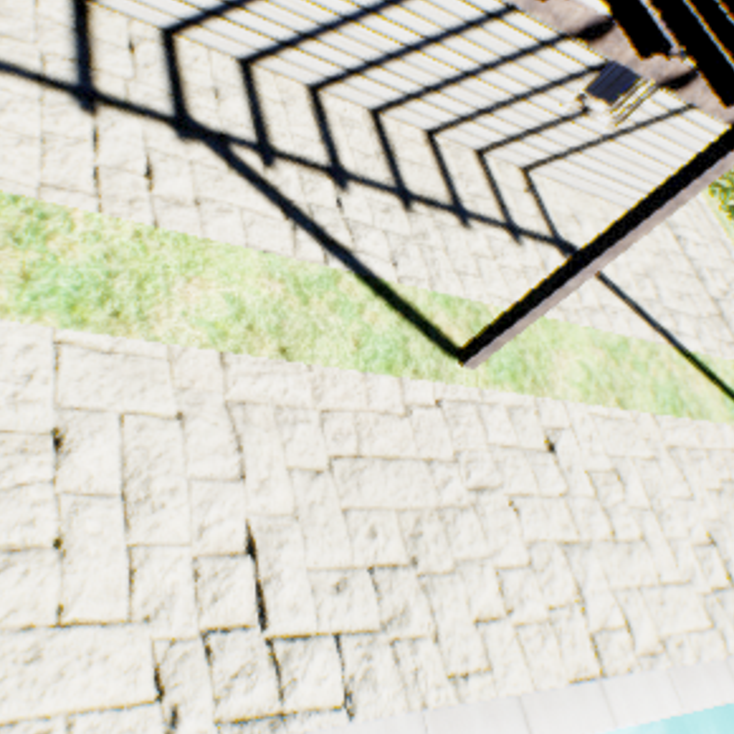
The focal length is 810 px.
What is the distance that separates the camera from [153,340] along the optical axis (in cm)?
518

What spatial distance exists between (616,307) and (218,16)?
543 centimetres

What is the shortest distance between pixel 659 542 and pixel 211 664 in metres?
4.53

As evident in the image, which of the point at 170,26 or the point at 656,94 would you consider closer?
the point at 170,26

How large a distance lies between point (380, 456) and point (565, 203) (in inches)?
222

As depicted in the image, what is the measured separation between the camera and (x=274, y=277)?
6.19 m

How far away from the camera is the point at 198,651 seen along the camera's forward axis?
4.33 metres

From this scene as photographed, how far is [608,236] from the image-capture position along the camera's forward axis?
233 inches

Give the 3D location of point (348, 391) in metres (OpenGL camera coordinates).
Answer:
(-0.14, -0.15, -6.01)

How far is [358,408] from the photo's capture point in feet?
19.6

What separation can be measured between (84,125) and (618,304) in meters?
6.30

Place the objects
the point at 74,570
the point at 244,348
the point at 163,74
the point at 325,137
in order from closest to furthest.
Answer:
the point at 74,570
the point at 244,348
the point at 163,74
the point at 325,137

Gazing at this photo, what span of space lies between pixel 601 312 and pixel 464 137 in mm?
2524

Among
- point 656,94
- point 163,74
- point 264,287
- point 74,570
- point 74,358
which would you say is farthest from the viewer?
point 656,94

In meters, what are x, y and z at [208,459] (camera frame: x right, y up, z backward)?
(-0.96, -0.54, -4.97)

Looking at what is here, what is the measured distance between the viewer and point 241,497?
4.97 m

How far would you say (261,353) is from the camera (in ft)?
18.7

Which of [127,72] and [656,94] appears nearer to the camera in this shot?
[127,72]

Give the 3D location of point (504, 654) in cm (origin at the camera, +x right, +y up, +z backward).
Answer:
(91, -187, -559)

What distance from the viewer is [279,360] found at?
226 inches

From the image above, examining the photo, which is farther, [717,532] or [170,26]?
[717,532]

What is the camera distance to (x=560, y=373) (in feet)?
26.0

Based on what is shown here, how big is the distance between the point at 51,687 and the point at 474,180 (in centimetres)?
684
